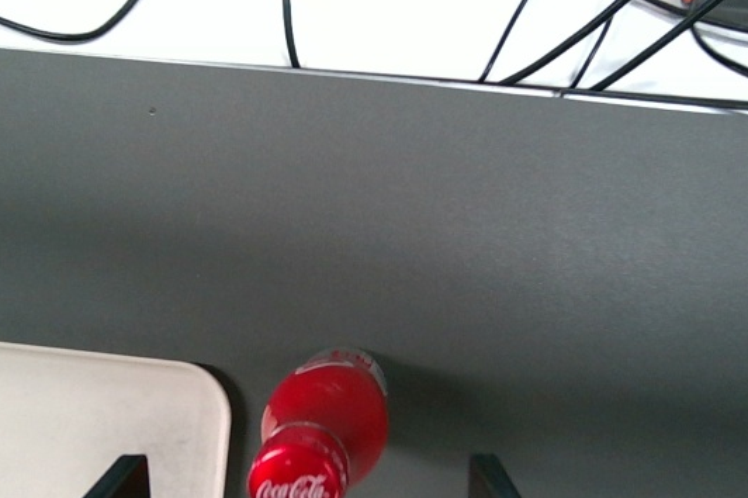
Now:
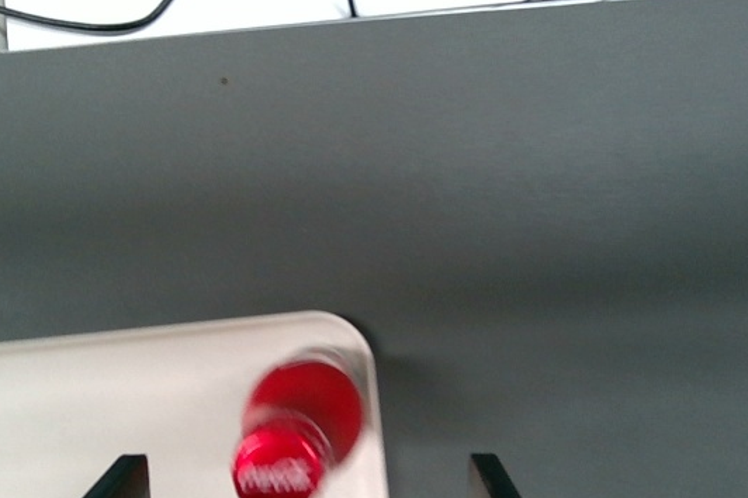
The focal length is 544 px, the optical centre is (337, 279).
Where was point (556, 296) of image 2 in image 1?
[434, 395]
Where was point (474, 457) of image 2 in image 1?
on the gripper
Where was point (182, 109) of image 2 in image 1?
[105, 131]
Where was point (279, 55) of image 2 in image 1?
[209, 94]
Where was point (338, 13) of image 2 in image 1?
[281, 60]
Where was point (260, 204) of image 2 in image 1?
[160, 241]
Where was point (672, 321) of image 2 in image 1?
[551, 448]
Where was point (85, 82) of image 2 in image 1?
[20, 87]
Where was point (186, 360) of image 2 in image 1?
[58, 380]
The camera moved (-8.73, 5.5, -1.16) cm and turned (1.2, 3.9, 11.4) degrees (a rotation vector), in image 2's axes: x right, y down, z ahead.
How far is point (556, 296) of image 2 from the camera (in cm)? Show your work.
Match in image 1: (434, 395)
Lens distortion: small
Without the rotation = (434, 395) rotated by (-1.2, -3.9, -11.4) degrees = (419, 388)
Disparity in x = 419 - 556 = -137 px
Pixels from centre = 419 - 337 = 82 px
Depth = (focal length × move right - pixels from centre × move ahead) / disparity = (544 × (-8.73) - 82 × (-1.16)) / (-137) = (-4749.12 - (-95.12)) / (-137) = -4654 / (-137) = 34.0 cm
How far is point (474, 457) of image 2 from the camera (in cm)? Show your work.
Match in image 1: it moves with the camera, so can't triangulate
Estimated depth ≈ 13.1 cm
